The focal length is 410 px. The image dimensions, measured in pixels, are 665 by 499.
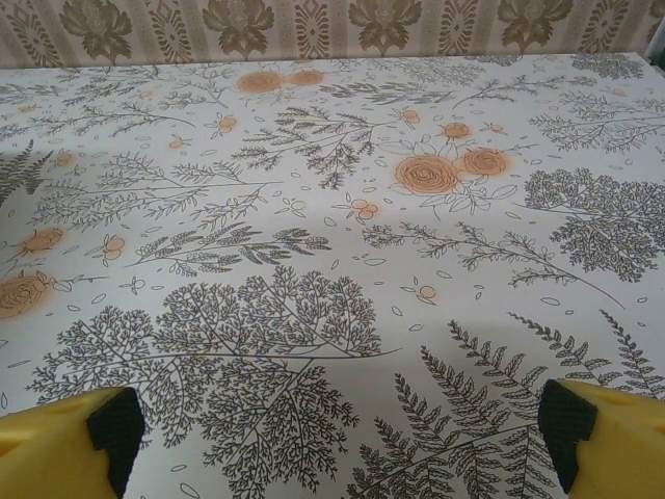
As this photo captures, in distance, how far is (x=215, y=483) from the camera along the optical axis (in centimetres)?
14.9

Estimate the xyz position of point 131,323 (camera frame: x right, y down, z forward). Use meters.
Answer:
(-0.099, 0.036, 0.196)

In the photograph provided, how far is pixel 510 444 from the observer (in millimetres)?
154

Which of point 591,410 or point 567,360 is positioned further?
point 567,360

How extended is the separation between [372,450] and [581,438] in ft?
0.300

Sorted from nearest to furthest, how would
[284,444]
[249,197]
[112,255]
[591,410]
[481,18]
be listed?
[591,410] < [284,444] < [112,255] < [249,197] < [481,18]

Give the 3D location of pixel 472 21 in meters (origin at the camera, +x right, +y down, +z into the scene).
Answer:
(0.133, -0.222, 0.391)

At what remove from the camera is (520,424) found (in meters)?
0.159

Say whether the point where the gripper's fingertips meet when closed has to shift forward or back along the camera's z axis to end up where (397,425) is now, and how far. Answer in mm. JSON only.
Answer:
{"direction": "forward", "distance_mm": 67}

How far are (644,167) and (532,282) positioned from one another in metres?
0.134

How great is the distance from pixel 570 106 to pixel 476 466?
0.922ft

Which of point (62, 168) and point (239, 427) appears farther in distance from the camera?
point (62, 168)

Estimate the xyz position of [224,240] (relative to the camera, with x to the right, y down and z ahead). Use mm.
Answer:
(-63, -5, 230)

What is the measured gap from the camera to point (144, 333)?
0.629 feet

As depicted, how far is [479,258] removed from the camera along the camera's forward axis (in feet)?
0.705

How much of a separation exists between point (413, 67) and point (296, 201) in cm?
19.7

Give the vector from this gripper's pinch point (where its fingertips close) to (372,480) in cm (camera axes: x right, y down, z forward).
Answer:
(1.2, 4.9, 5.5)

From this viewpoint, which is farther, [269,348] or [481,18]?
[481,18]

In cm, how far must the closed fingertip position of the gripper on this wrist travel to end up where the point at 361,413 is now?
7.8

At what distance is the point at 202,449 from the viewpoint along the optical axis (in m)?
0.157

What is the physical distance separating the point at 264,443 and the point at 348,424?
1.33 inches

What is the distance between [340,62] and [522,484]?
1.142 feet

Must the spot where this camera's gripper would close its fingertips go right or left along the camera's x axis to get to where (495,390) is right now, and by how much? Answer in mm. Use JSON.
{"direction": "right", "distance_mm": 65}

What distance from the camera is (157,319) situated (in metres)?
0.196

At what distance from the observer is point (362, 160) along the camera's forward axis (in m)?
0.273

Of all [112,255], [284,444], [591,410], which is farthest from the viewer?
[112,255]

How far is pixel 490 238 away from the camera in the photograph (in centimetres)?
22.4
